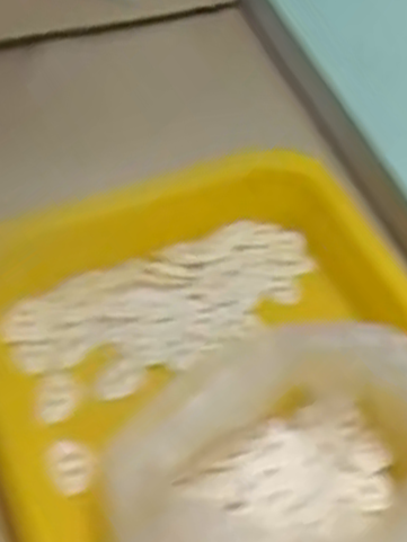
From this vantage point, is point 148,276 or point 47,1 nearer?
point 148,276

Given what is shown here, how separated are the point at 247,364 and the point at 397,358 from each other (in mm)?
62

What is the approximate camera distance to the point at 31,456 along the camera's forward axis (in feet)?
1.312

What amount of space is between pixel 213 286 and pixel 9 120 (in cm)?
23.7

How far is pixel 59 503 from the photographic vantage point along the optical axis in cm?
38.2

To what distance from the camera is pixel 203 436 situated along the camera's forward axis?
0.373m

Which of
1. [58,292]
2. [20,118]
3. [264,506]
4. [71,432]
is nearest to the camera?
[264,506]

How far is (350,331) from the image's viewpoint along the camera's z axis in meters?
0.361

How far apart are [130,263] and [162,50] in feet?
0.740

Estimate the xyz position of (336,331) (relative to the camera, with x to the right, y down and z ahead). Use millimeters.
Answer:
(55, 25, 361)

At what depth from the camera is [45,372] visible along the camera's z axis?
0.421 meters

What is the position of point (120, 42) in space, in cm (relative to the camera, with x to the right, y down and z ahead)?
(-5.9, -16.1, 60.7)

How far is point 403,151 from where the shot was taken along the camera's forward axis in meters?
0.498

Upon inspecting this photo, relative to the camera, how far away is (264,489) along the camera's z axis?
366 mm

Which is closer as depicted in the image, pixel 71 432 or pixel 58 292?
pixel 71 432

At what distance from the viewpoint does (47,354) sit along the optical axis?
428 mm

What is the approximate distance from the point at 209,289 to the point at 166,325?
0.100 ft

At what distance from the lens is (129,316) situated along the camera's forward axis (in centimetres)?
43.4

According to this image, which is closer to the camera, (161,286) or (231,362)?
(231,362)

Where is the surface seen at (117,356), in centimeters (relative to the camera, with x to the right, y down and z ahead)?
(-4.1, 4.1, 42.6)

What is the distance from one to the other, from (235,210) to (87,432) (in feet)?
0.455

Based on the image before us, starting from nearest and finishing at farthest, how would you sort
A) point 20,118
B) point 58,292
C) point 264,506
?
point 264,506
point 58,292
point 20,118

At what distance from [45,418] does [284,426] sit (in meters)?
0.108
